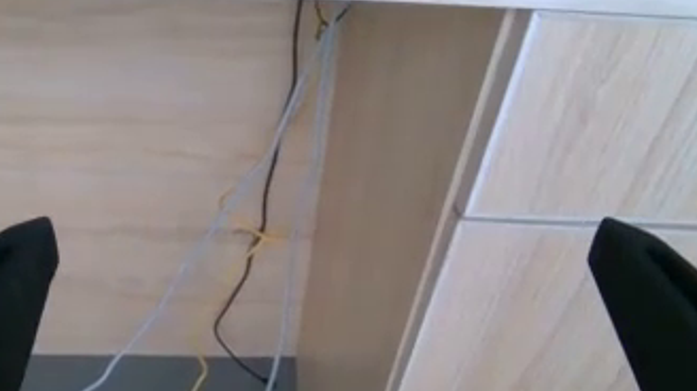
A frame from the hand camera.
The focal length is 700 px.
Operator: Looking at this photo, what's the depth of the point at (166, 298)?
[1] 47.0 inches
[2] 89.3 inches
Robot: [1]
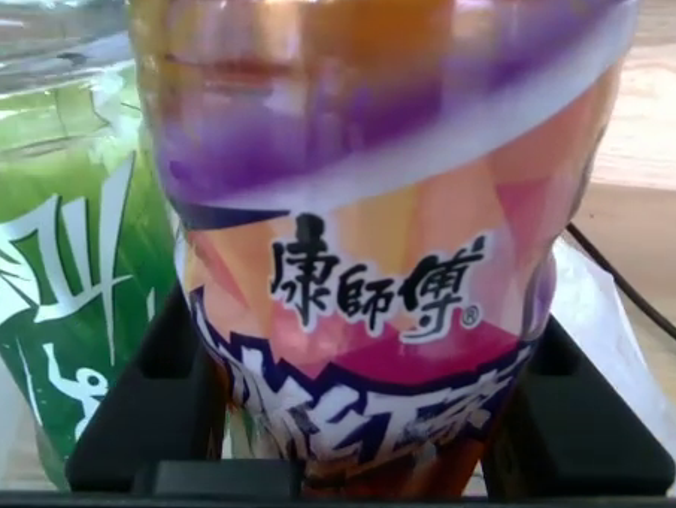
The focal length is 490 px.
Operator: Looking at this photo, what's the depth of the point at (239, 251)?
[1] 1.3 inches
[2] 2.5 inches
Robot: [2]
